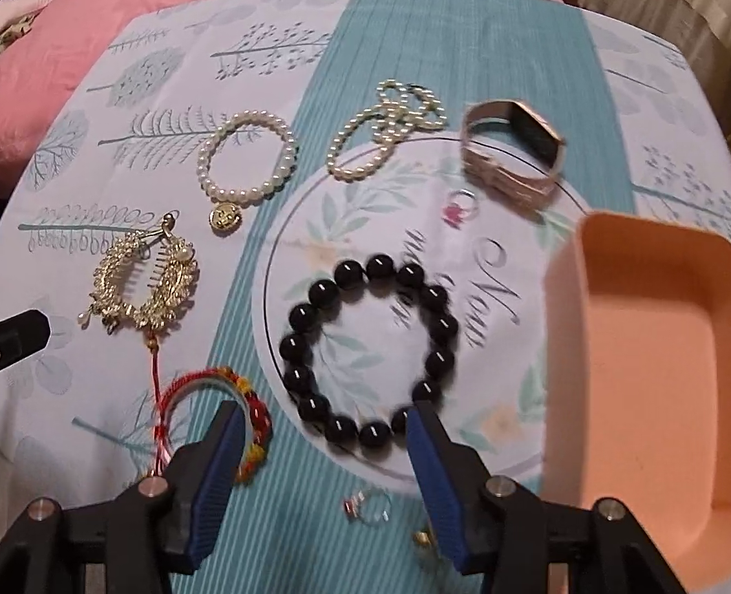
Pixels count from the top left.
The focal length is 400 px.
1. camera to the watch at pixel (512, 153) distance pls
Approximately 22 centimeters
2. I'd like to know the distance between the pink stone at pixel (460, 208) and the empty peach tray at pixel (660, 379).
Approximately 15 centimeters
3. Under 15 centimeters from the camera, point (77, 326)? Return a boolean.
False
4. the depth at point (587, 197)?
Approximately 21 centimeters
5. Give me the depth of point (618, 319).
Approximately 18 centimeters
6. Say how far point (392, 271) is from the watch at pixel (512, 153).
Approximately 11 centimeters
